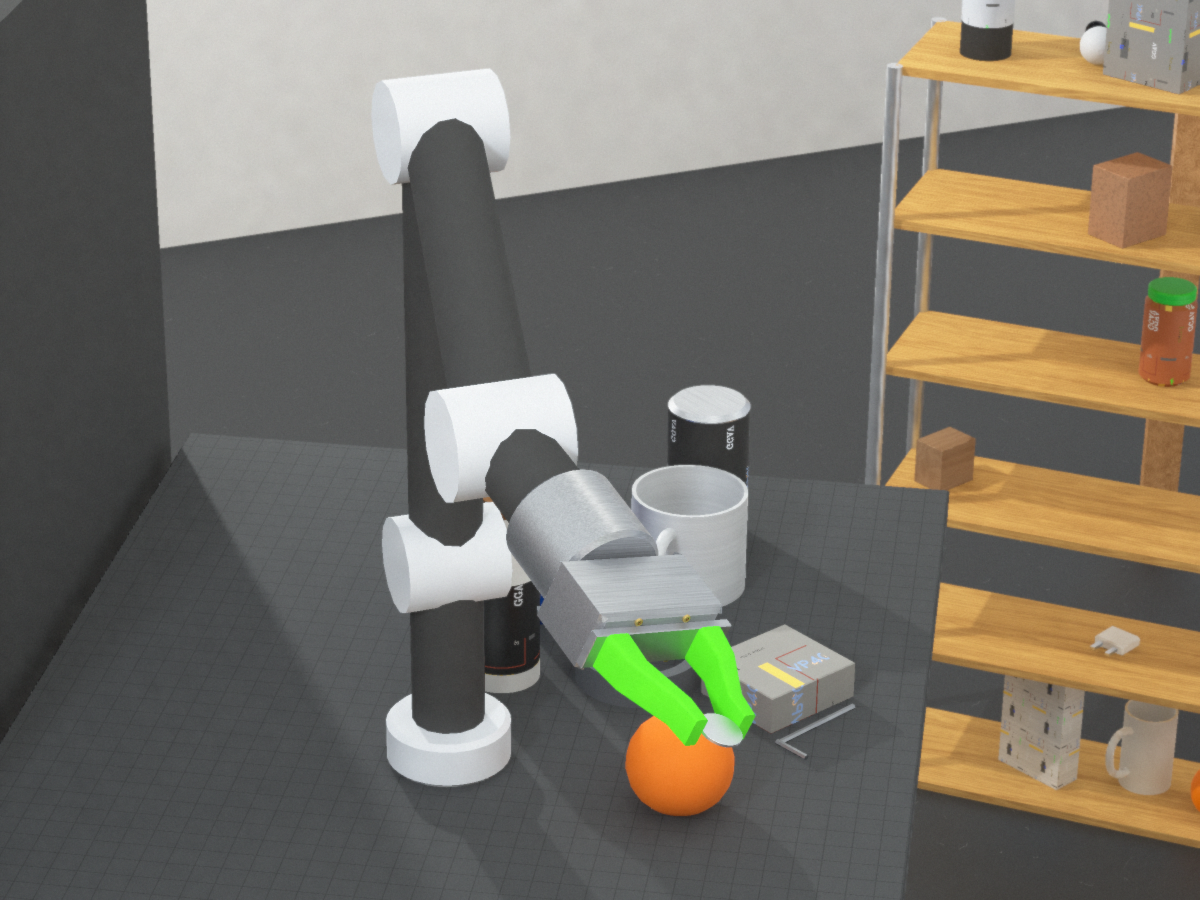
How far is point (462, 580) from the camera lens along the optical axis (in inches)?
86.03

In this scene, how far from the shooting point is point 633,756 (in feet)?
7.205

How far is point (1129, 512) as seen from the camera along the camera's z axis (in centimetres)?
387.8

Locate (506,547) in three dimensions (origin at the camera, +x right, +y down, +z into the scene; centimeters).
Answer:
(-6.4, 6.7, 219.2)

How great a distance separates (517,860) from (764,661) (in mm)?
287

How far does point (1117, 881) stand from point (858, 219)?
2.147 meters

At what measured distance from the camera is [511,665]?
2357 millimetres

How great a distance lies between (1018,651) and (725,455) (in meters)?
1.498

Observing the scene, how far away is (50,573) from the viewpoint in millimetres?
2460

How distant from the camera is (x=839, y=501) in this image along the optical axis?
2.656m

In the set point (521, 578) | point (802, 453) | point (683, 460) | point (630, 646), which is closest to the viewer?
point (630, 646)

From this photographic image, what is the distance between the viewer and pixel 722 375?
202.91 inches

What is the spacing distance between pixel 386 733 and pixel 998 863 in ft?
5.754

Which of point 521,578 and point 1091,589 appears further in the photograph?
point 1091,589

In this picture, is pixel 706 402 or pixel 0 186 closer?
pixel 0 186

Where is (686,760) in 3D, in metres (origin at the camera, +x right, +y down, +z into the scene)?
(0.059, 0.213, 2.177)

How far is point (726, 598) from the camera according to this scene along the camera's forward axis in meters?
2.490

